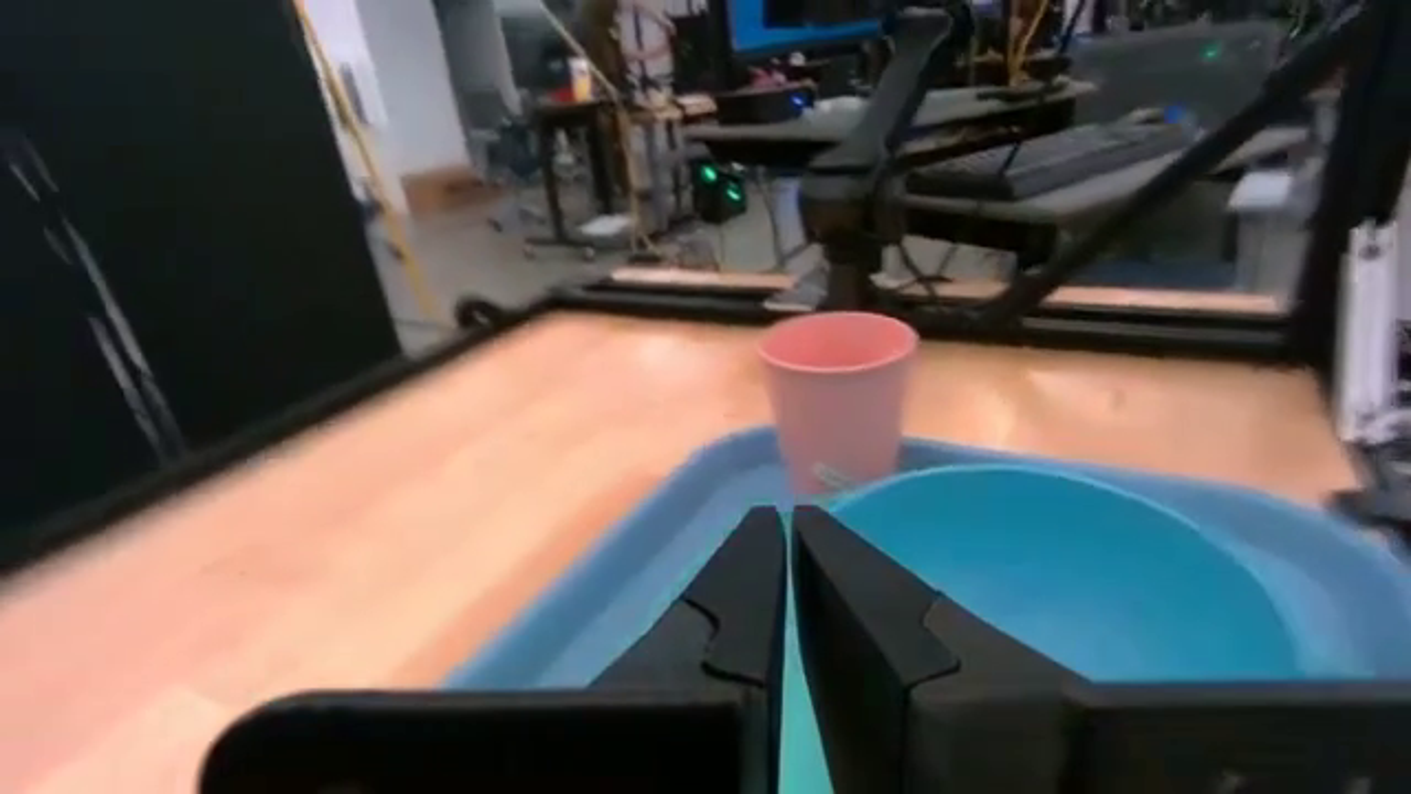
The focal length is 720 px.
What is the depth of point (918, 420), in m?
0.527
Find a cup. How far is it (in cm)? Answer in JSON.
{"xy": [838, 398], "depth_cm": 38.0}
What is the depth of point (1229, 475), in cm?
42.2
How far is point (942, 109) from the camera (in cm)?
124.8
